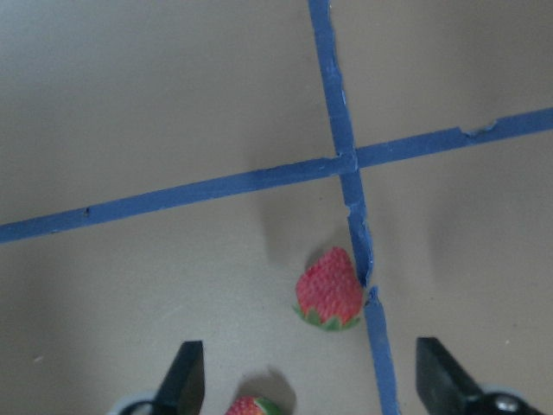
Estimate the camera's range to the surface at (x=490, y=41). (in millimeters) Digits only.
183

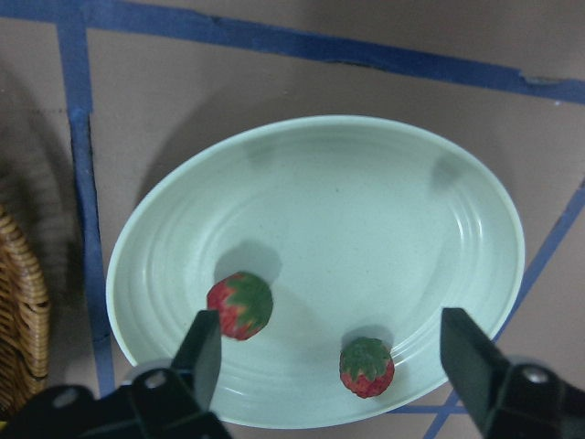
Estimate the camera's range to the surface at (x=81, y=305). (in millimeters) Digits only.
223

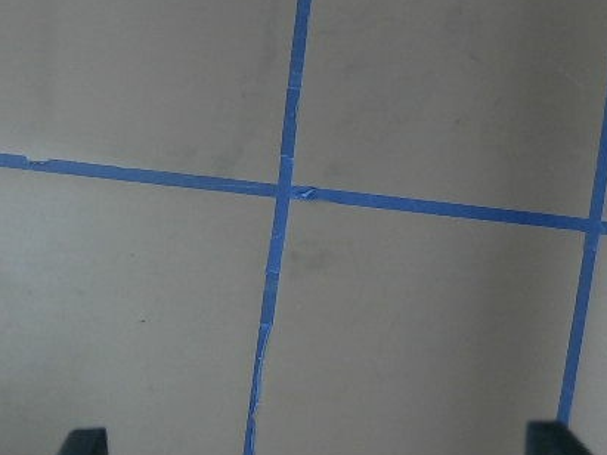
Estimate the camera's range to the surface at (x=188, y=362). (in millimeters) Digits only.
515

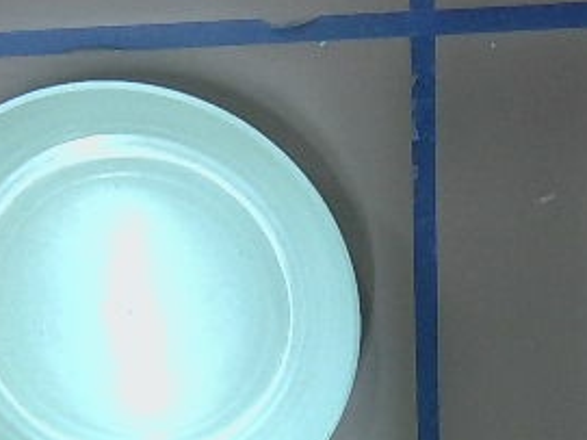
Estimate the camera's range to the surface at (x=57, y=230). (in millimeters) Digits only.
424

